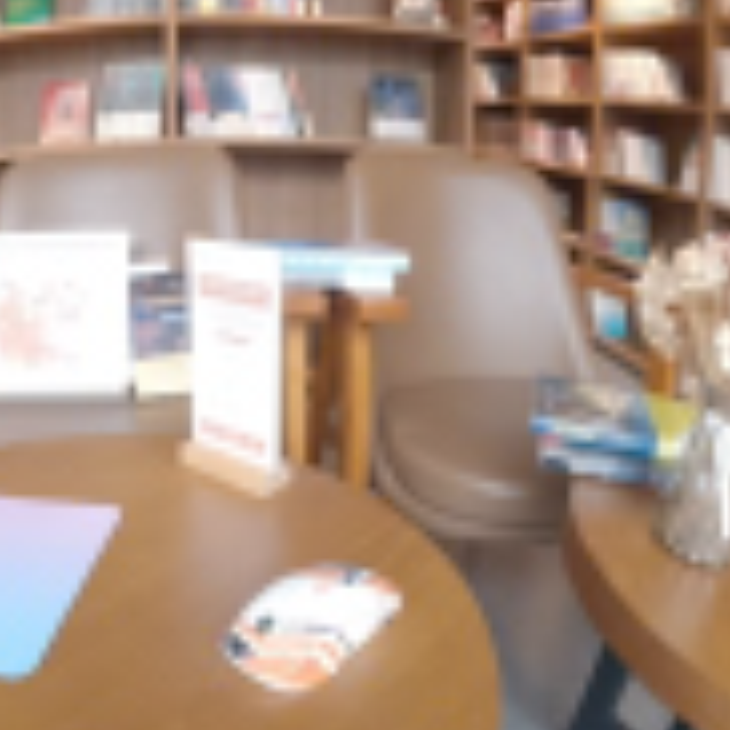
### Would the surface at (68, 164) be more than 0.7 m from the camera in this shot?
yes

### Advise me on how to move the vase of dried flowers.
Hold the vase gently and keep it upright.

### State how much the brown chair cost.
I can't tell the chair's price from a photo.

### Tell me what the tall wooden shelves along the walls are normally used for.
They are normally used for storing and displaying books.

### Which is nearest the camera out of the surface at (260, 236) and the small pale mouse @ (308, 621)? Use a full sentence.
Of the two, the surface at (260, 236) and the small pale mouse @ (308, 621), the one nearest the camera is the small pale mouse @ (308, 621).

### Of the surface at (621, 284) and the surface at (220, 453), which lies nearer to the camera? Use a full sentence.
Out of the surface at (621, 284) and the surface at (220, 453), closest to the camera is the surface at (220, 453).

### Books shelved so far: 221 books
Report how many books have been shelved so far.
221 books.

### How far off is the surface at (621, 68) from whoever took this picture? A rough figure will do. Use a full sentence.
The surface at (621, 68) has a depth from the camera of 2.74 m.

